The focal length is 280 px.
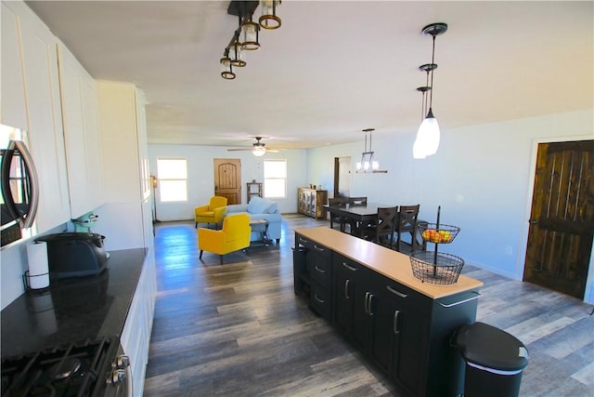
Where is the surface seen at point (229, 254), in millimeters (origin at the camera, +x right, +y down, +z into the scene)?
(-1308, 1083, 5391)

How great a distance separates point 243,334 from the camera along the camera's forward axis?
9.23 feet

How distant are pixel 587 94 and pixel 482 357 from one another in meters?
2.95

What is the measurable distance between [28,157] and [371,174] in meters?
6.80

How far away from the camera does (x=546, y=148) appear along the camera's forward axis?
3801 millimetres

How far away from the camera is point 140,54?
189 cm

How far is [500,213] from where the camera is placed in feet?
14.1

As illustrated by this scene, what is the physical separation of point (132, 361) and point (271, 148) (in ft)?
26.5

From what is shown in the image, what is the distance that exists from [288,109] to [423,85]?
63.9 inches

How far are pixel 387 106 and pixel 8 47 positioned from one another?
3.21 m

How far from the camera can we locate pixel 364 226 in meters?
5.25

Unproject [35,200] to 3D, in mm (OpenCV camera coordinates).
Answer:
(-1036, 7, 1100)

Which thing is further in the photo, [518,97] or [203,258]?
[203,258]

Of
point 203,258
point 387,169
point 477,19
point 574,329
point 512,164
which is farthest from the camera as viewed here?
point 387,169

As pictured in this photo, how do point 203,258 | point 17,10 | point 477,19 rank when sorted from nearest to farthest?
point 17,10
point 477,19
point 203,258

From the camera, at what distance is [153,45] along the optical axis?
68.9 inches

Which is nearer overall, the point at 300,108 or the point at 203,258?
the point at 300,108

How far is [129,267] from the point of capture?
2.15 m

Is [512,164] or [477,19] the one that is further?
[512,164]

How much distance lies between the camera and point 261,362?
2408 millimetres

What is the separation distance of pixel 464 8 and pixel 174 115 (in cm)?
368

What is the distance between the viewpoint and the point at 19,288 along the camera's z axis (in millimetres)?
1645

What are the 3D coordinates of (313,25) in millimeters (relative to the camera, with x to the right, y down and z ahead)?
(88, -932, 1496)
